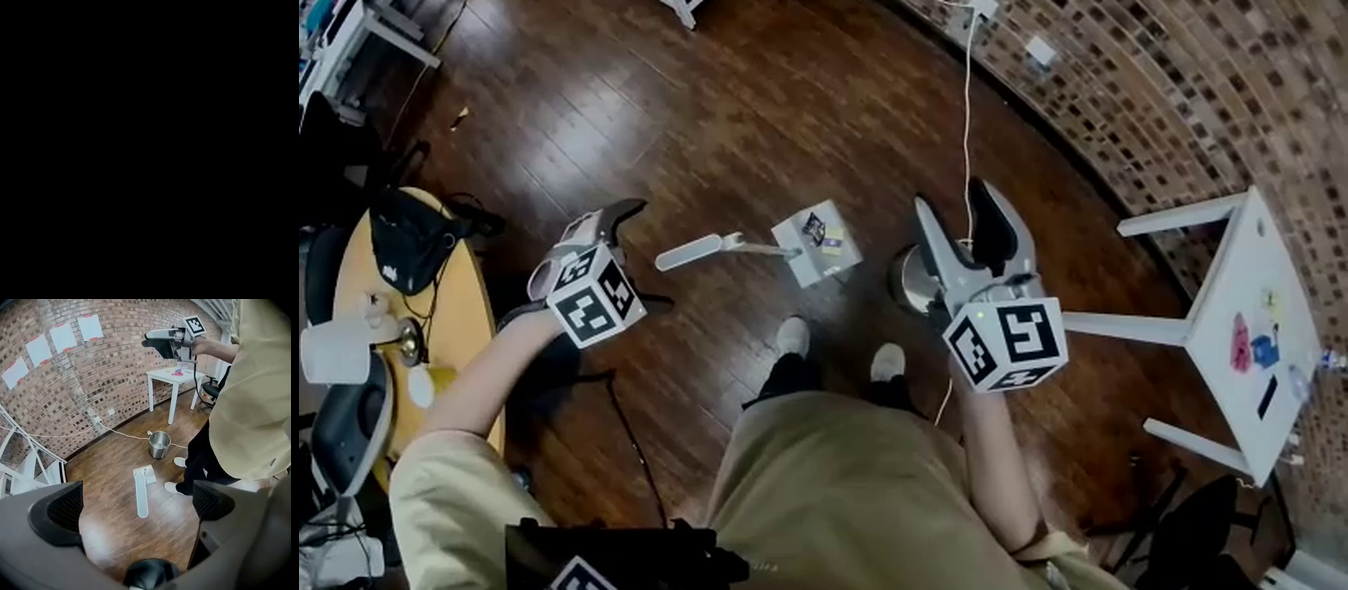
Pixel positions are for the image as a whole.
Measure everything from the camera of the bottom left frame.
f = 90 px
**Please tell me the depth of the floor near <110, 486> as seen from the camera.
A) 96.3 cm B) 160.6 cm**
A)

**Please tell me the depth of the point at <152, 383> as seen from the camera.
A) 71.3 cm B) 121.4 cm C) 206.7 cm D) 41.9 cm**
B)

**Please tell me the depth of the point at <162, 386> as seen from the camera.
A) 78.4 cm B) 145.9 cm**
B)

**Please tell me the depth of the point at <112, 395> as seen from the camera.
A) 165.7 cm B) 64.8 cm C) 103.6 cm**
C)

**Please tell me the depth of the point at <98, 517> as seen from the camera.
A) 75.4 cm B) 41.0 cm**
A)

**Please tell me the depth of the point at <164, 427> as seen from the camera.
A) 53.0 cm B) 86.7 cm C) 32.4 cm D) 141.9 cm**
D)

